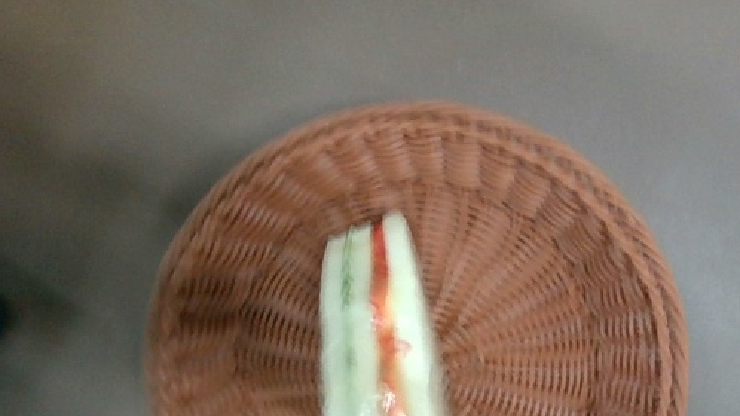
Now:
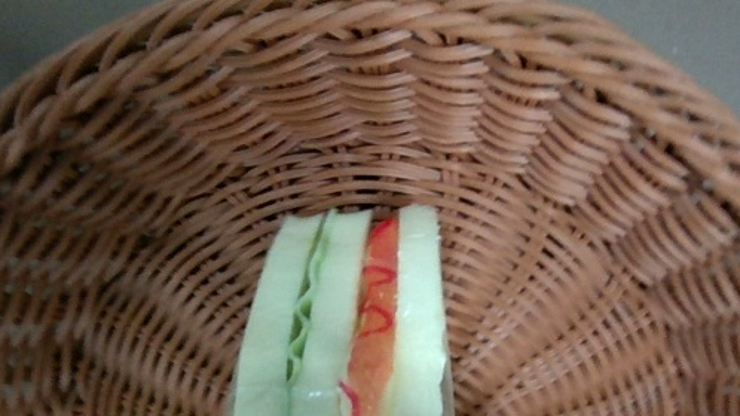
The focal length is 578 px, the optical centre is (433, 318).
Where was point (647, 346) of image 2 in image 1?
[545, 253]
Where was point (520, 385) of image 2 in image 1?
[478, 293]
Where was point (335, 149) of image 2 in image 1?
[345, 200]
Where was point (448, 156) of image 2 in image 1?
[403, 186]
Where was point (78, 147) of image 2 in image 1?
[227, 238]
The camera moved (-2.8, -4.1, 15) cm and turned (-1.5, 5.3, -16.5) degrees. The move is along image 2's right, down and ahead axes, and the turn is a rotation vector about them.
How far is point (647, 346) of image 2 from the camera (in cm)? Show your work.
Match in image 1: (545, 253)
Lens distortion: small
Without the rotation = (545, 253) rotated by (1.5, -5.3, 16.5) degrees = (507, 265)
Parallax in x = 507 − 647 = -140 px
Pixels from centre = 507 − 433 = 74 px
Depth = (focal length × move right − pixels from centre × move ahead) ÷ parallax = (578 × (-2.8) − 74 × 15) ÷ (-140) = (-1618.4 − 1110) ÷ (-140) = -2728.4 ÷ (-140) = 19.5 cm
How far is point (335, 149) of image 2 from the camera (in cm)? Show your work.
Match in image 1: (345, 200)
Lens distortion: small
Without the rotation = (345, 200) rotated by (1.5, -5.3, 16.5) degrees = (330, 154)
Parallax in x = 330 − 335 = -5 px, too small to triangulate
Depth ≈ 17.6 cm
